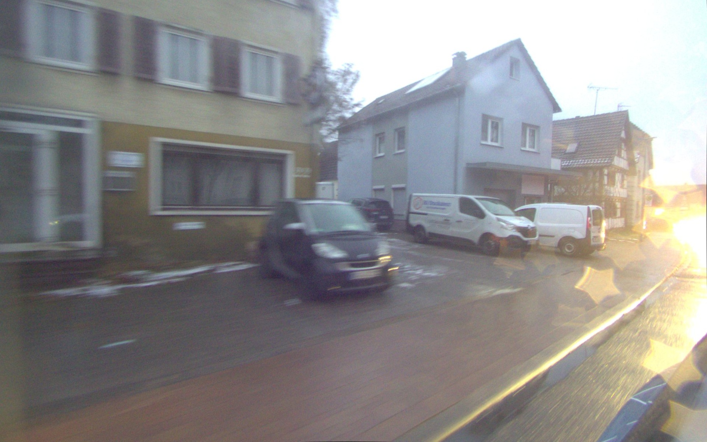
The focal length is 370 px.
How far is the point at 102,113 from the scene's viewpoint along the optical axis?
733 cm

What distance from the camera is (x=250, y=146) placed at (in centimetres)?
889

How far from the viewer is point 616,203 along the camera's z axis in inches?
1078

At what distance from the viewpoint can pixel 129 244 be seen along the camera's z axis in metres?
7.66

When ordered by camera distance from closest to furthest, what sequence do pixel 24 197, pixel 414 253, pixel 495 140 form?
pixel 24 197 → pixel 414 253 → pixel 495 140

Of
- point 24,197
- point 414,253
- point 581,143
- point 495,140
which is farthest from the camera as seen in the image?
point 581,143

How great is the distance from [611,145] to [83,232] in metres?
30.2

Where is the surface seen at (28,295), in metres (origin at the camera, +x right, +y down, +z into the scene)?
(-4.49, 1.06, 5.12)

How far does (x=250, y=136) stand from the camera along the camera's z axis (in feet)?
29.3

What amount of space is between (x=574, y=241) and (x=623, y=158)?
68.0ft

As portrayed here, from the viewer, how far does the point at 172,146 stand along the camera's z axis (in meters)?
8.19

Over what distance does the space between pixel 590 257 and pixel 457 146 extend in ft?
21.0

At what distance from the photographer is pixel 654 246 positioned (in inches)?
692

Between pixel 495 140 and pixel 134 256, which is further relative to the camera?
pixel 495 140

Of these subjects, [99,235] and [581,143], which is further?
[581,143]

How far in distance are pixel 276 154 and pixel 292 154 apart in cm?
40

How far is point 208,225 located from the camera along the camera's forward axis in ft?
27.8

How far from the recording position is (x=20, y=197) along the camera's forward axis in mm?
7914

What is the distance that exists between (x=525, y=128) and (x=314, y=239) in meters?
15.9

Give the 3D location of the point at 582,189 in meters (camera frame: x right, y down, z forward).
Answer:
(16.51, -1.87, 25.83)

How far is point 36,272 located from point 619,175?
33.0m

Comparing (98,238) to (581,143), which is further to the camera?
(581,143)

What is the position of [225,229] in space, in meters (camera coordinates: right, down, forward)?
(-2.93, 0.28, 8.70)
